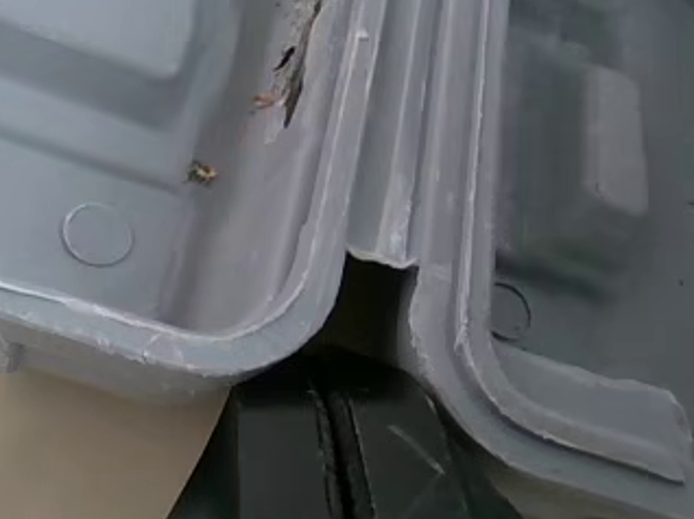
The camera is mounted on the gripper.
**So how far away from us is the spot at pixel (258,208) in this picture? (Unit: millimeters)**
approx. 96 mm

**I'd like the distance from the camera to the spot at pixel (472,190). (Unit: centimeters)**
approx. 9.1 cm

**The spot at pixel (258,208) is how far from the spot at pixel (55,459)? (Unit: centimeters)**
approx. 3.4 cm

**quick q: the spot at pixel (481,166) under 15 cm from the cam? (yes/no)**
yes

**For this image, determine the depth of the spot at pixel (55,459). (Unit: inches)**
approx. 3.4 in

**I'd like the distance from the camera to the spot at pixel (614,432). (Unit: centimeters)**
approx. 8.5 cm

